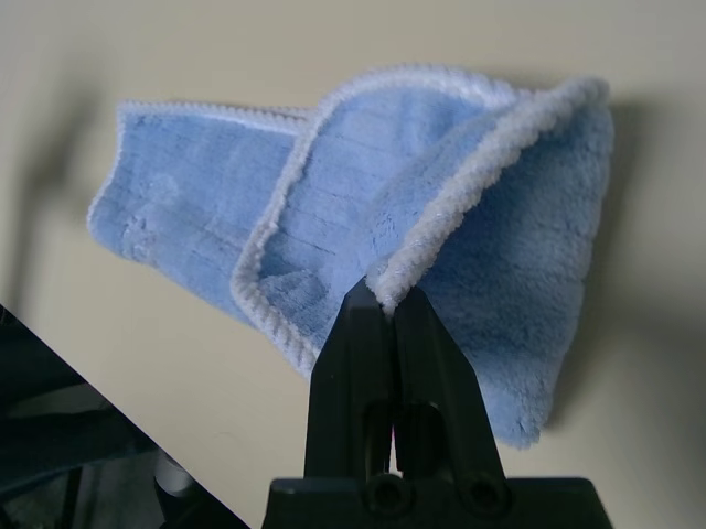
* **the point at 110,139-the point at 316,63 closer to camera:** the point at 316,63
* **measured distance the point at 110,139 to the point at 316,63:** 19.7 centimeters
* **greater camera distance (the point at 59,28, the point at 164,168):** the point at 59,28
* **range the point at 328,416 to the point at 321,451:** 0.7 centimeters
